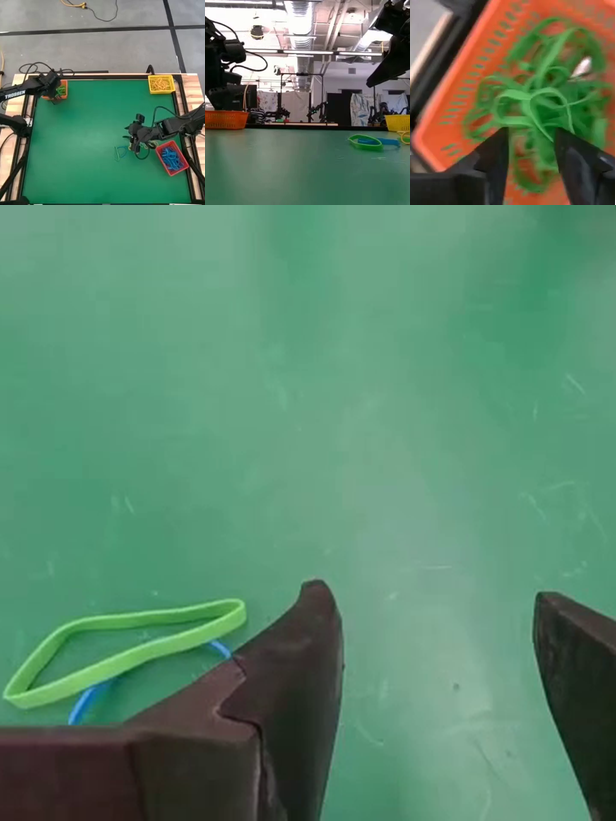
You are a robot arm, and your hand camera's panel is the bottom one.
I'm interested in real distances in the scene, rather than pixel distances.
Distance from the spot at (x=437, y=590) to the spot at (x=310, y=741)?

About 142 mm.

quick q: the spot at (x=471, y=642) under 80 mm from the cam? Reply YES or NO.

NO.

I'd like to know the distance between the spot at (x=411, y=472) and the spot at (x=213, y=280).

About 156 mm.

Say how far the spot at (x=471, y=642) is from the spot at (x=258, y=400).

About 144 mm.

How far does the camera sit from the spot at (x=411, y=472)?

About 241 mm.

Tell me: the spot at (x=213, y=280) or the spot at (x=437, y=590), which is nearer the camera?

The spot at (x=437, y=590).

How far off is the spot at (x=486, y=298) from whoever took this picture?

About 296 mm.

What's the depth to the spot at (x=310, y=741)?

About 80 mm.

